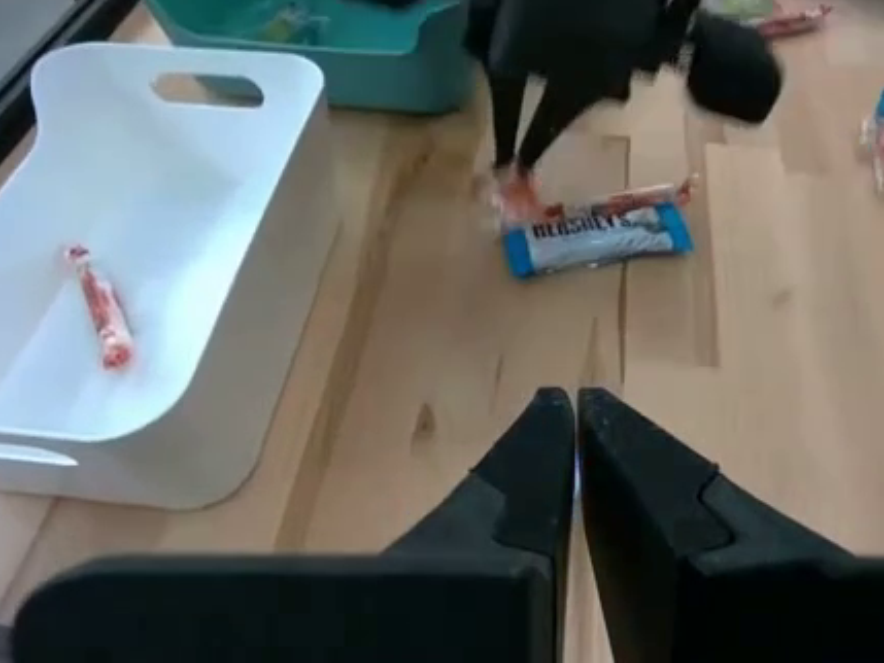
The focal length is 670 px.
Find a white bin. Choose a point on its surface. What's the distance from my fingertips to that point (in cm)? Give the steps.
Where the fingertips would meet: at (576, 415), depth ≈ 11.0 cm
White bin: at (186, 188), depth ≈ 35.7 cm
Ahead = object depth − fingertip depth = 35.7 − 11.0 = 24.7 cm
Right of the fingertips ≈ -18.7 cm
Down from the fingertips ≈ -7.8 cm
Distance = √(ahead² + right² + down²) = √(24.7² + (-18.7)² + (-7.8)²) = 31.9 cm
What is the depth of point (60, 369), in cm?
29.4
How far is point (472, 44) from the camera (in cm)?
27.4
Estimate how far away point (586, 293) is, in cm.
32.7
